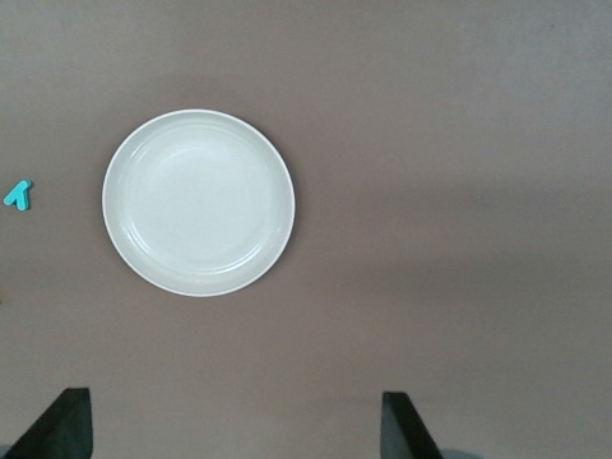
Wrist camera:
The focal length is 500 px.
Comparing the spot at [292, 415] and the spot at [259, 135], the smaller distance from the camera belongs to the spot at [259, 135].
Measured from the camera, the spot at [432, 212] is 55.0 cm away.
From where the picture was taken, the spot at [388, 211] is about 54.6 cm away.
Looking through the camera, the spot at [453, 277] is about 57.1 cm away.
From the viewpoint of this photo, the spot at [222, 304] is 56.2 cm away.
